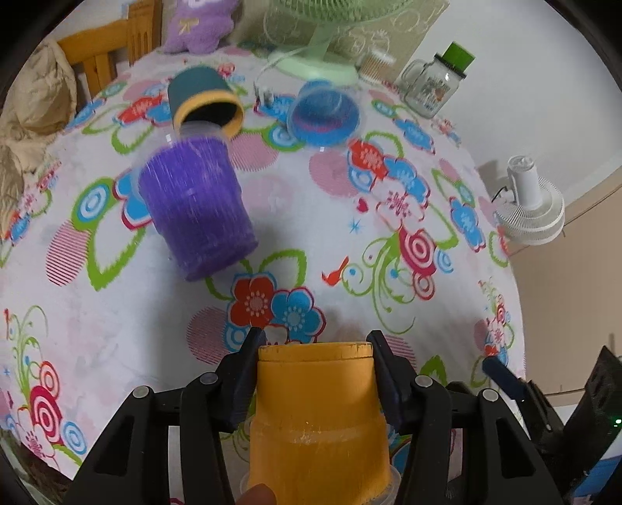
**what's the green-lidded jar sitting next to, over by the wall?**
it's next to a small container near the base of the green fan.

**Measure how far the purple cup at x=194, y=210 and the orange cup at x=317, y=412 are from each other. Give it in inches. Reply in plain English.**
Measured point to point, the purple cup at x=194, y=210 and the orange cup at x=317, y=412 are 4.4 inches apart.

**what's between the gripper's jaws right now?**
an orange-yellow cup

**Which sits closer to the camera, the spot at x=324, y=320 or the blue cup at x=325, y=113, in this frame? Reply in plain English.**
Between the spot at x=324, y=320 and the blue cup at x=325, y=113, the lens is nearest to the spot at x=324, y=320.

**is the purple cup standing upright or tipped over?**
tipped over on its side

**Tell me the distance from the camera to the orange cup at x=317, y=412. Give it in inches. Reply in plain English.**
The orange cup at x=317, y=412 lies at roughly 3.0 inches from the camera.

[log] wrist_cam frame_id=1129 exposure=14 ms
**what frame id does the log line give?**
the frame id is 1129.

